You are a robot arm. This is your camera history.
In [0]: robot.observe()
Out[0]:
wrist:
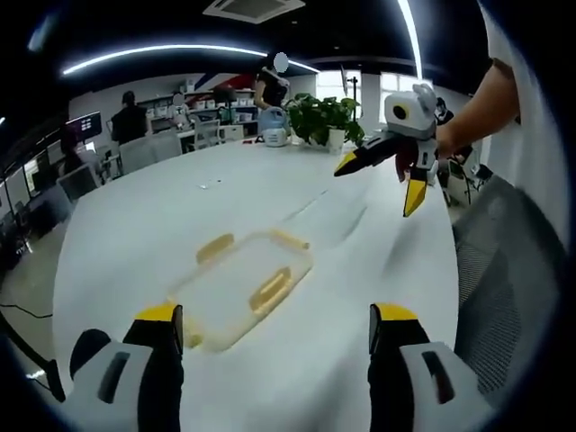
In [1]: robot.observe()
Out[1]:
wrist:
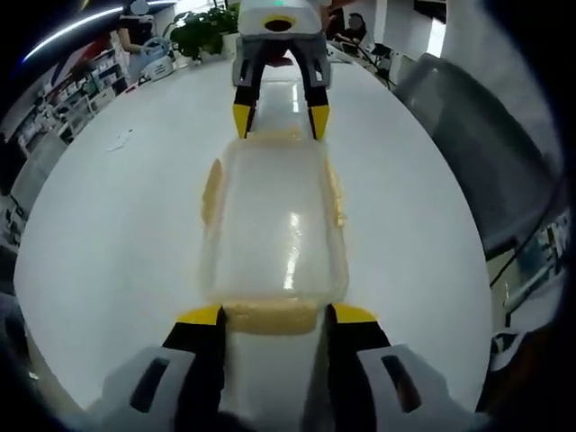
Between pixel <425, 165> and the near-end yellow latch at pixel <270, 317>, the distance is 262 mm.
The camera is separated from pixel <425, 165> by 202 mm.
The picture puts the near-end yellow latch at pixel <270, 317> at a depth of 115 mm.
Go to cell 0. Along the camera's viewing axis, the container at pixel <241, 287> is 210 mm out.
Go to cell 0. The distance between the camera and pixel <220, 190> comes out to 457 mm.
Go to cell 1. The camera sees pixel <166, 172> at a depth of 195 mm.
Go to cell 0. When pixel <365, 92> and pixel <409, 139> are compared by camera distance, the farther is pixel <365, 92>.
